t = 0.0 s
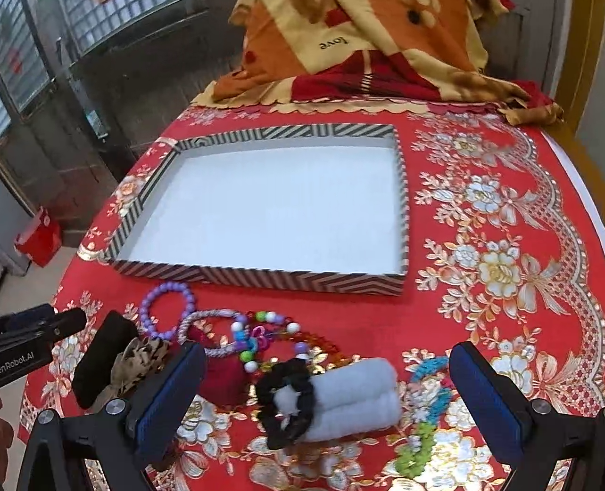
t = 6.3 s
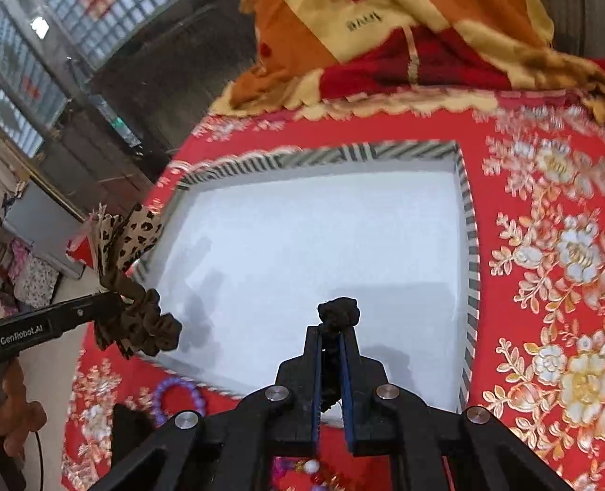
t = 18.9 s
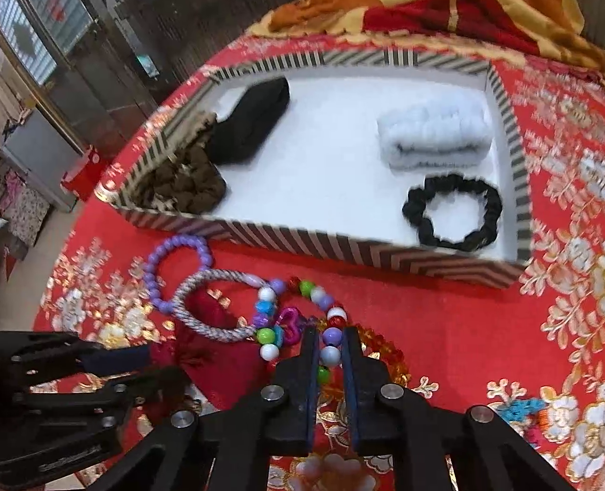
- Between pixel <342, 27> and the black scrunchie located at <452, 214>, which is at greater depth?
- Pixel <342, 27>
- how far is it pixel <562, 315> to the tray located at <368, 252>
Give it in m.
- Approx. 0.134 m
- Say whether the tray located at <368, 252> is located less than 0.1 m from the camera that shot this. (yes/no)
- No
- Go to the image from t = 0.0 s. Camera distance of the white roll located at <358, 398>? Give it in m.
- Approx. 0.162 m
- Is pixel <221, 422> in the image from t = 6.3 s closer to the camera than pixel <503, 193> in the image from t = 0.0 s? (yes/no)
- Yes
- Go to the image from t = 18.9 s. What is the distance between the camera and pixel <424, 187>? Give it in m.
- Approx. 0.177 m
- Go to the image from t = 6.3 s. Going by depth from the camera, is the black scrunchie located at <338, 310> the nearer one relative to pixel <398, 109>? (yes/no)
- Yes
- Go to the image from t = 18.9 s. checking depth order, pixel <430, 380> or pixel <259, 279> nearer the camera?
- Pixel <430, 380>
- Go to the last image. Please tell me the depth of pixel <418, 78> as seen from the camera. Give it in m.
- Approx. 0.253 m
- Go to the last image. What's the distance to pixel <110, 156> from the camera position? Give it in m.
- Approx. 1.887 m
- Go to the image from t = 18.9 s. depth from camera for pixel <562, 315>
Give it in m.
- Approx. 0.122 m
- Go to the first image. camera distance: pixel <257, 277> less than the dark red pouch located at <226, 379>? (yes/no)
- No
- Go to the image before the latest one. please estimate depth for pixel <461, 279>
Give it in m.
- Approx. 0.187 m
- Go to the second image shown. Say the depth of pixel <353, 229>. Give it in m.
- Approx. 0.250 m
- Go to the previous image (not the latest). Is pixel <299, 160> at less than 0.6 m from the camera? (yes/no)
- Yes
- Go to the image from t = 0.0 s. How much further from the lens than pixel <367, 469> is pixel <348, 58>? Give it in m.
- Approx. 0.330 m
